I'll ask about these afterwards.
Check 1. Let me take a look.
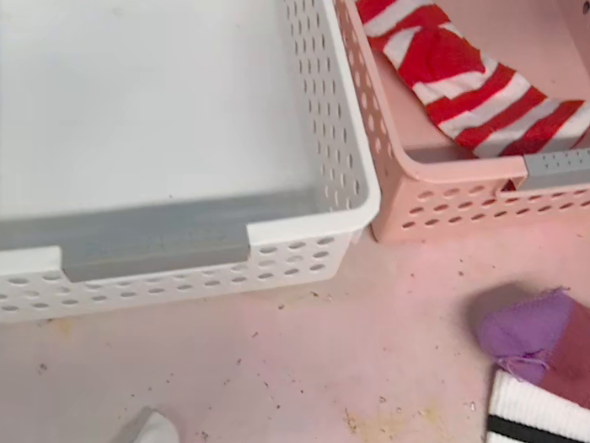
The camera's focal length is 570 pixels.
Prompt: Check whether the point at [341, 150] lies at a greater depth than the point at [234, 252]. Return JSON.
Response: {"answer": true}

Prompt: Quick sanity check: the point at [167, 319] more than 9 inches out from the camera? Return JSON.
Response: {"answer": true}

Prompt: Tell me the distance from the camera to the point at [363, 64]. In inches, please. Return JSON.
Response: {"answer_in": 12.7}

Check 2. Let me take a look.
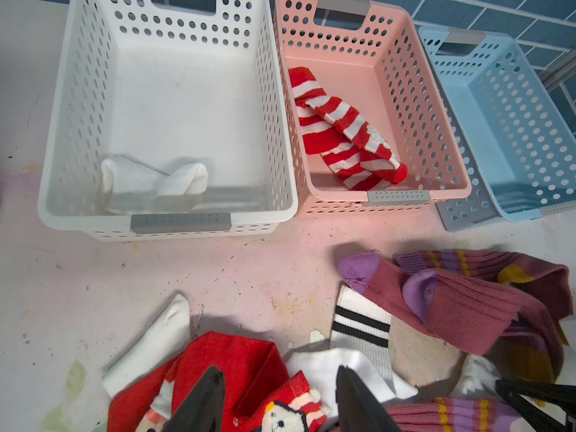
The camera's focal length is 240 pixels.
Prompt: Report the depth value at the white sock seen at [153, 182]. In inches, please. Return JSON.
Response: {"answer_in": 10.8}

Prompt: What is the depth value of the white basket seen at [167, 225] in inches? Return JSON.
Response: {"answer_in": 7.9}

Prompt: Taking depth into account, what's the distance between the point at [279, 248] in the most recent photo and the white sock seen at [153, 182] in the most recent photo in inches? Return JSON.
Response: {"answer_in": 6.4}

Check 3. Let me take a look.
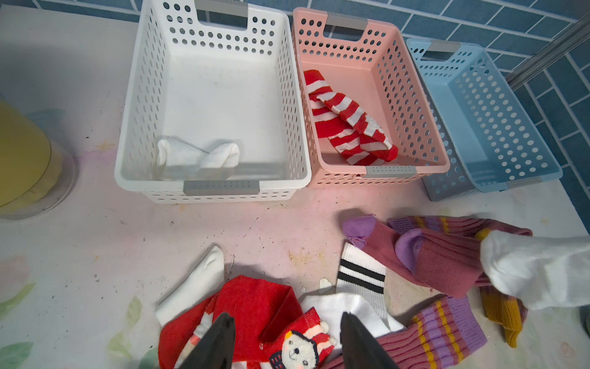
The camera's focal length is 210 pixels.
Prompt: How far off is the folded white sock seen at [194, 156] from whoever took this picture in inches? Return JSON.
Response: {"answer_in": 11.8}

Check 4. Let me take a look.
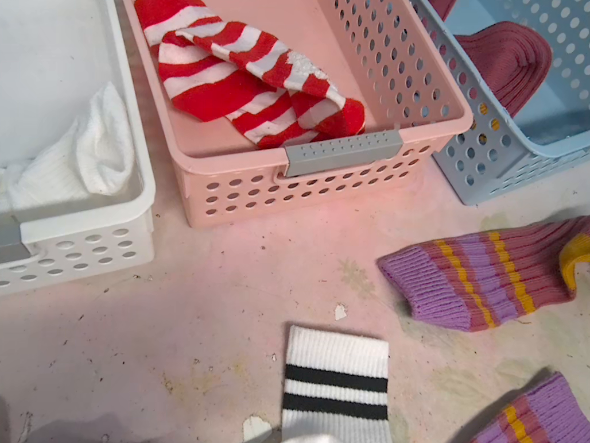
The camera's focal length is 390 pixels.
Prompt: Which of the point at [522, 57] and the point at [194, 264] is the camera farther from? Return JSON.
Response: {"answer": "point at [522, 57]"}

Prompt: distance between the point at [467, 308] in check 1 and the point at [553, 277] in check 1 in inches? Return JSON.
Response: {"answer_in": 2.5}

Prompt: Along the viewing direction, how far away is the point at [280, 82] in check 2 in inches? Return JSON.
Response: {"answer_in": 11.0}

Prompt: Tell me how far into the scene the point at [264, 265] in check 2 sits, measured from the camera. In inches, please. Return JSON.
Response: {"answer_in": 11.3}

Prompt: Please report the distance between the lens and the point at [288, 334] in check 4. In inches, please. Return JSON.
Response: {"answer_in": 10.4}

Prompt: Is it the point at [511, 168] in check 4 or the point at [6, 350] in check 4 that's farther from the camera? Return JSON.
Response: {"answer": "point at [511, 168] in check 4"}

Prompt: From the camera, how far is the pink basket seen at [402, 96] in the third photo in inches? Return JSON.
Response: {"answer_in": 15.1}

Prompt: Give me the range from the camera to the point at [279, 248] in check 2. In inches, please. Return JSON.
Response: {"answer_in": 11.8}

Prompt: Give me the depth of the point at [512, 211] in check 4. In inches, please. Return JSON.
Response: {"answer_in": 14.4}

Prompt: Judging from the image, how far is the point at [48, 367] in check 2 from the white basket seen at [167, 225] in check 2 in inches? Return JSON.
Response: {"answer_in": 6.8}

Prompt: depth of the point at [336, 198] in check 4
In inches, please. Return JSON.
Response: {"answer_in": 12.7}

